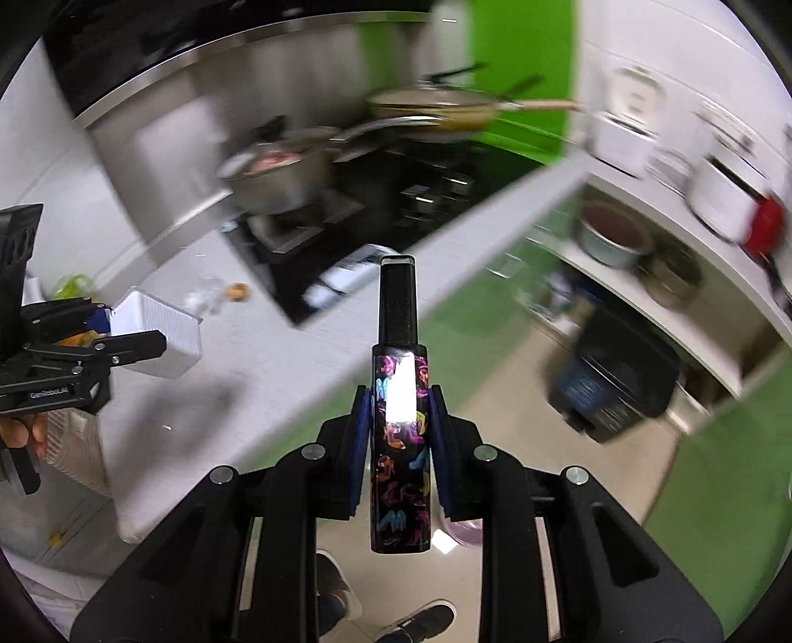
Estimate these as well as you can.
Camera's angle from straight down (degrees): 38°
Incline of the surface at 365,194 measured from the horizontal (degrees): 1°
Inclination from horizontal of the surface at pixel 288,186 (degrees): 82°
